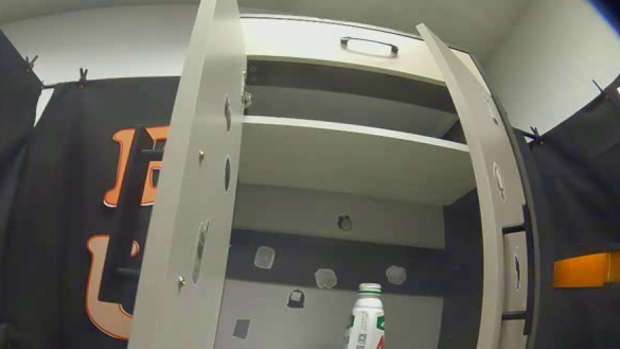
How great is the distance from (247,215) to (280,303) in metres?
0.226

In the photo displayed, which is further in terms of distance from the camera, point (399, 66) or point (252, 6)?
point (252, 6)

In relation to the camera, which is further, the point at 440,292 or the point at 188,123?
the point at 440,292

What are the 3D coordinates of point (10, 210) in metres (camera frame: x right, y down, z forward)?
(-0.824, 0.076, 0.671)

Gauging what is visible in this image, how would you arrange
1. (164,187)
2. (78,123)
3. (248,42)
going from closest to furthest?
(164,187) → (248,42) → (78,123)

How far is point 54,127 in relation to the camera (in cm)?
90.9

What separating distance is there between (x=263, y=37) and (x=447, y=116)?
0.426m

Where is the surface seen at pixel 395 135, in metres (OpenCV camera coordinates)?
(0.148, -0.077, 0.560)

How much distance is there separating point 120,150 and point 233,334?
724 millimetres

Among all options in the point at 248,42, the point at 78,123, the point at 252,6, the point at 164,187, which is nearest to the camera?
the point at 164,187

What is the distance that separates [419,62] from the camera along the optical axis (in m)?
0.642

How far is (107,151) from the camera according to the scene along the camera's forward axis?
926mm

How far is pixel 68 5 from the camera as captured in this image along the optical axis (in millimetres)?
1787

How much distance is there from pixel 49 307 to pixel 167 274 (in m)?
0.897

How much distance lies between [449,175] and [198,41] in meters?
0.548

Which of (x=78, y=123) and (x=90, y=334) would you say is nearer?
(x=90, y=334)

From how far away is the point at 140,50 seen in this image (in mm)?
1719

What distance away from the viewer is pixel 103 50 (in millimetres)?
1684

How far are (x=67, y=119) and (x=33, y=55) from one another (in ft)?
1.120

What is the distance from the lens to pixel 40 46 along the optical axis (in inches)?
64.53

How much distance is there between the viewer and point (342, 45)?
0.635 m

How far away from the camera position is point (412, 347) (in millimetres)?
652

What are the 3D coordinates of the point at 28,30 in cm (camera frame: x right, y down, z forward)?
(-184.6, -140.7, 168.6)
